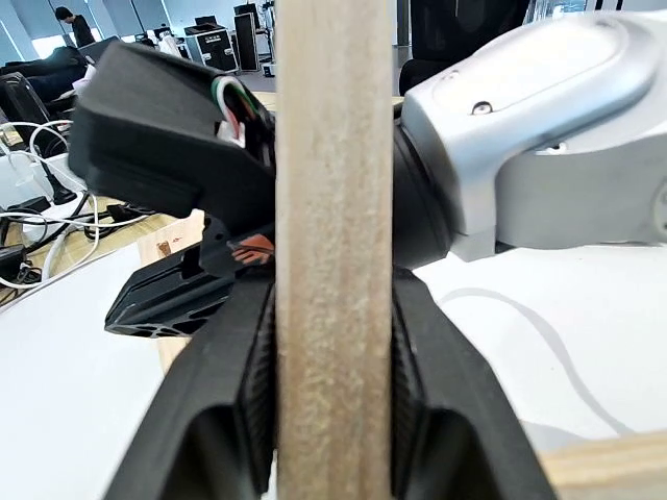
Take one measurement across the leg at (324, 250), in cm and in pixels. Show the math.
Physical span ≈ 2.4 cm
Opposite edges: (276, 250), (391, 250)
Span in the image = 391 - 276 = 115 px
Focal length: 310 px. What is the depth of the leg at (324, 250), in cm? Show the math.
Depth = focal length · physical span / span in the image = 310 · 2.4 / 115 = 6.5 cm
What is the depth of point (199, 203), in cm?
7.8
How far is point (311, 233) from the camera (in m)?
0.065
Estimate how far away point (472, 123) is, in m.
0.079
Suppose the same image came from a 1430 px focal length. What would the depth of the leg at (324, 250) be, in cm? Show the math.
Depth = focal length · physical span / span in the image = 1430 · 2.4 / 115 = 29.8 cm
